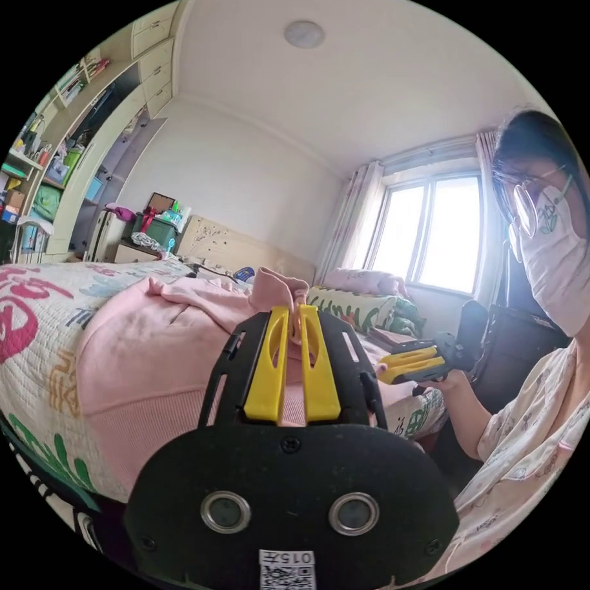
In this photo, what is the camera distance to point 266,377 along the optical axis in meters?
0.073

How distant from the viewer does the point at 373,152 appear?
190.2 cm

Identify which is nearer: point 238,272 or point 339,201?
point 238,272

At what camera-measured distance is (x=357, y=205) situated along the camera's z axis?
6.874 ft

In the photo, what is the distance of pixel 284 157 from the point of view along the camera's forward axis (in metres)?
2.210

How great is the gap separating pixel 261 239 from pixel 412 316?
1.927 m

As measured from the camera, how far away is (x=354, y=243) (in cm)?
202.4

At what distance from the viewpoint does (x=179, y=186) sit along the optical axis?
1675 mm

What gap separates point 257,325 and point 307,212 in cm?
270.8

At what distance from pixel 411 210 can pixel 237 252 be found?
85.51 inches

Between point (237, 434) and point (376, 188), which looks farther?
point (376, 188)

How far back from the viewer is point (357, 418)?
0.182ft

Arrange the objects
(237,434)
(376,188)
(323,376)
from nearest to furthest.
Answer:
(237,434)
(323,376)
(376,188)

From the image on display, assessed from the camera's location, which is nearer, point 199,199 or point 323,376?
point 323,376

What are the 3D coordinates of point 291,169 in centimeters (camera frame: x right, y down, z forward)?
(-5.6, -182.8, 228.8)

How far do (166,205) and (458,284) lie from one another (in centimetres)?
304.6

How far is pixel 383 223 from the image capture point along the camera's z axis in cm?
209.8

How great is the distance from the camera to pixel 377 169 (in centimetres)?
197.6

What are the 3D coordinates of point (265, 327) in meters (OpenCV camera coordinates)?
(-0.017, 0.018, 0.101)

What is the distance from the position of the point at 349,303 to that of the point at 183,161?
247.1 cm

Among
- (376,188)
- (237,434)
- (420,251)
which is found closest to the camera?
(237,434)

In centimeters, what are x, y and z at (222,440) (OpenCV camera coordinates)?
(-2.3, 4.5, 4.3)

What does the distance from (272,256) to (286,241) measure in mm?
312
